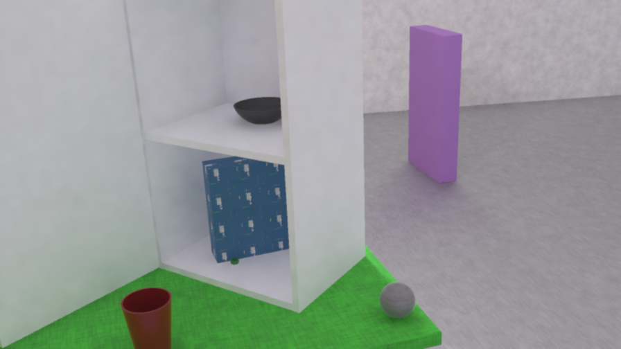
Please report the distance between the lens and the box at (x=245, y=207). (in feet) Roughly is fine. 5 feet
camera to the spot at pixel (x=471, y=250) distance pls
(in feet) Roughly is fine. 9 feet
Is the ball at (x=397, y=300) less than 7.2 feet out from the lens? Return a boolean. True
Find out if the bowl at (x=259, y=105) is farther than 8 feet from the camera
Return a boolean. False
From the camera, how far is the spot at pixel (x=297, y=296)? (in feet) Roughly is fine. 4 feet
What's the distance from my viewpoint to the spot at pixel (x=175, y=146)? (in feet) Roughly is fine. 5 feet
Depth check: which is nearer the camera, the spot at pixel (x=225, y=270) or the spot at pixel (x=472, y=273)? The spot at pixel (x=225, y=270)
